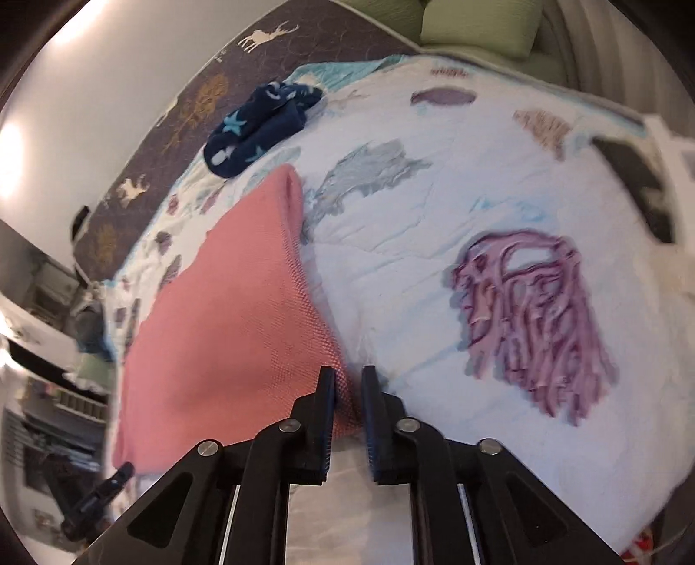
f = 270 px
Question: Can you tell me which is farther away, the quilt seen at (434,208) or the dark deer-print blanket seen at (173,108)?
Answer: the dark deer-print blanket

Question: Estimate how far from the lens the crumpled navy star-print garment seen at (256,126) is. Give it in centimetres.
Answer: 36.6 centimetres

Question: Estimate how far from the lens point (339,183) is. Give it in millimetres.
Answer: 219 millimetres

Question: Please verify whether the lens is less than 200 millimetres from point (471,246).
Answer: yes

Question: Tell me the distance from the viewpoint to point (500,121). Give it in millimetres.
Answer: 215 millimetres

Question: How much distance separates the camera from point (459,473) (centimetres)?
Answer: 6.2 centimetres

